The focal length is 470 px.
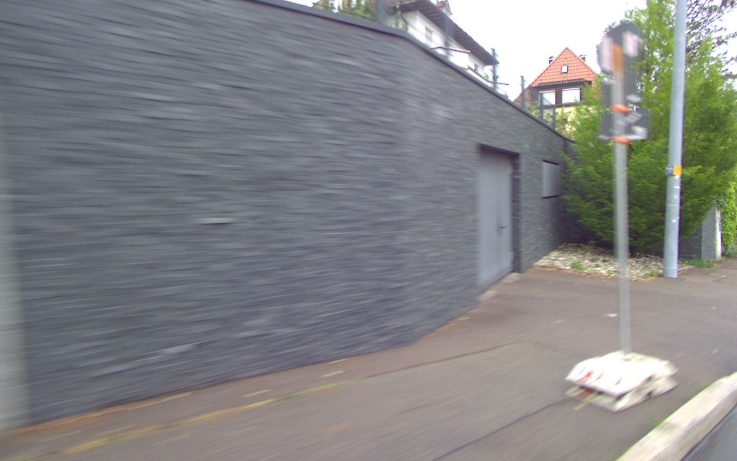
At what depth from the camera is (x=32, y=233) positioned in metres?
2.89

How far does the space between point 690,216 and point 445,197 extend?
8708 mm

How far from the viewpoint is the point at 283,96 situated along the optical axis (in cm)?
379

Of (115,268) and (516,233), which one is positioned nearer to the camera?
(115,268)

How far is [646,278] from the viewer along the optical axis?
9.35 m

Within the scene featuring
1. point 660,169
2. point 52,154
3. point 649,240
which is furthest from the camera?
point 649,240

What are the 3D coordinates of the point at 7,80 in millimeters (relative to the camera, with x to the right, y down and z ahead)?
(-2049, -820, 2751)

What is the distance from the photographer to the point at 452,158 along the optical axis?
572 cm

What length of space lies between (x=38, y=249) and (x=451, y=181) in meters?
4.18

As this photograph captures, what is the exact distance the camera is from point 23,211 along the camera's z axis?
112 inches

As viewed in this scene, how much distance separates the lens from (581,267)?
10.0 metres

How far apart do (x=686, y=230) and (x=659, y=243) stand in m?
0.72

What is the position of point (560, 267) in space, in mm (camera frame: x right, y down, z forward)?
(4117, 758, 9907)

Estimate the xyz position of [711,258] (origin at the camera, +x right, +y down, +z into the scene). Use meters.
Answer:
(10.36, 0.82, 13.78)

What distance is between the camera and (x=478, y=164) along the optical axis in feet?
24.1

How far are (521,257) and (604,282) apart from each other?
157 centimetres

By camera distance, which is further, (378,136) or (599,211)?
(599,211)

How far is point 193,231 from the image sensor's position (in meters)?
3.46

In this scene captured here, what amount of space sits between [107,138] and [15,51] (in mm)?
635

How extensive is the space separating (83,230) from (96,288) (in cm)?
36

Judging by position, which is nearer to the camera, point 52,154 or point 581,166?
point 52,154

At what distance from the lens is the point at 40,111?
2.87m

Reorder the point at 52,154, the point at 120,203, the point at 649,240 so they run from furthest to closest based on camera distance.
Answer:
the point at 649,240, the point at 120,203, the point at 52,154
